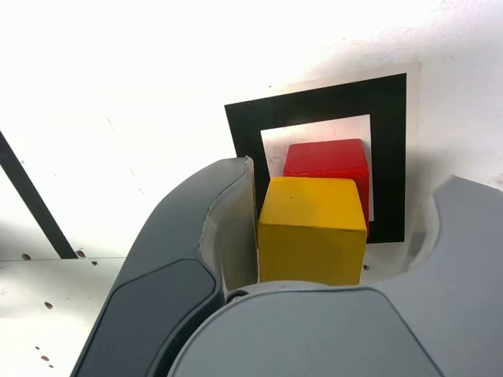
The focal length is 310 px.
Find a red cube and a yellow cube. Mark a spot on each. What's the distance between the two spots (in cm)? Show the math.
Red cube: at (327, 159), depth ≈ 15.6 cm
Yellow cube: at (310, 228), depth ≈ 11.8 cm
Offset across the image ≈ 3.4 cm
Depth offset = 15.6 - 11.8 = 3.8 cm
Straight-line distance = √(offset across the image² + depth offset²) = √(3.4² + 3.8²) = 5.1 cm
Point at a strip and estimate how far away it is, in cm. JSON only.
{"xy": [31, 196], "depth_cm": 24.8}
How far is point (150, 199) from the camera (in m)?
0.224
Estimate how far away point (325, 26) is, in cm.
14.9
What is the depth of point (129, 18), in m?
0.166
